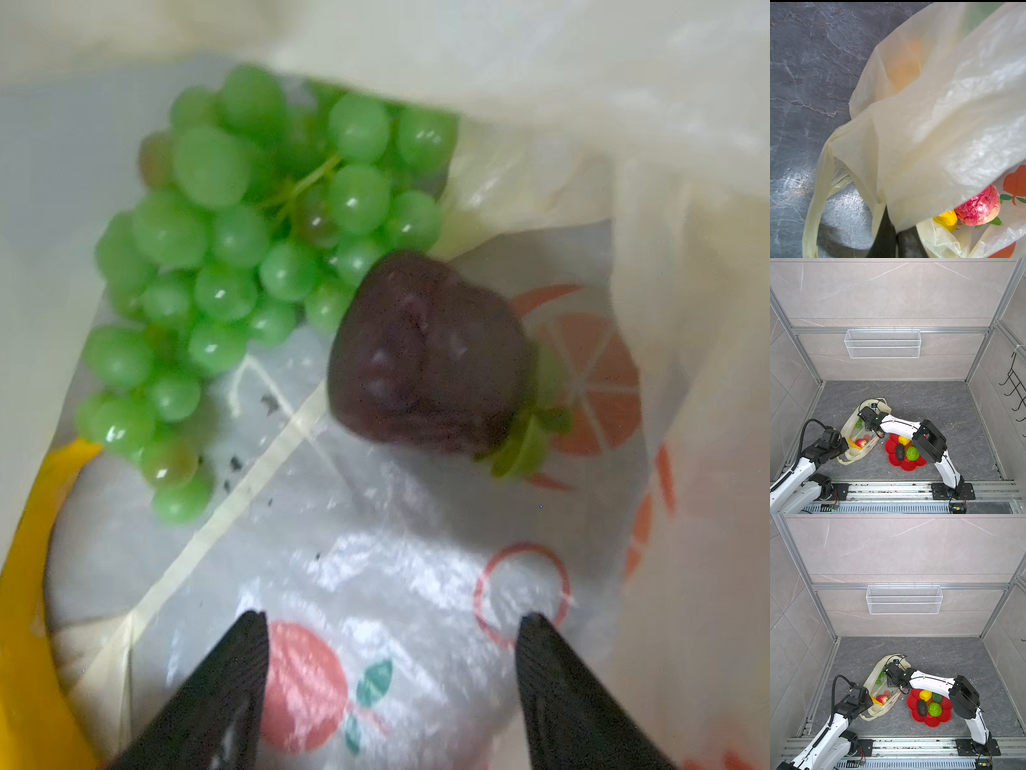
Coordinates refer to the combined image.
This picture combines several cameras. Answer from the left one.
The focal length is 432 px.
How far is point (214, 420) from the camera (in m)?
0.173
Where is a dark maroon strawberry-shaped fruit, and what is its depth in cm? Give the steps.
Location: (424, 353)
Opposite edges: (344, 318), (517, 412)
Apparent span = sqrt((517 - 344)^2 + (412 - 318)^2) = 197 px
Actual span ≈ 5.1 cm
Depth = focal length * actual span / apparent span = 432 * 5.1 / 197 = 11.2 cm
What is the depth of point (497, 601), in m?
0.147
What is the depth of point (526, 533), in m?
0.148
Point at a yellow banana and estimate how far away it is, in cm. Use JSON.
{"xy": [12, 634], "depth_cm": 16.0}
